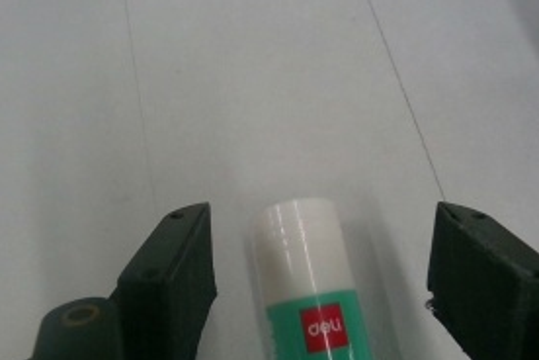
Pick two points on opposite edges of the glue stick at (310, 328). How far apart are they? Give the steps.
Real size ≈ 2.2 cm
Edges: (273, 336), (359, 318)
Size in the image = √((359 − 273)² + (336 − 318)²) = 88 px
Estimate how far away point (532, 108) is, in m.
0.14
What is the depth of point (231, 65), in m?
0.16
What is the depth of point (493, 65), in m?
0.15
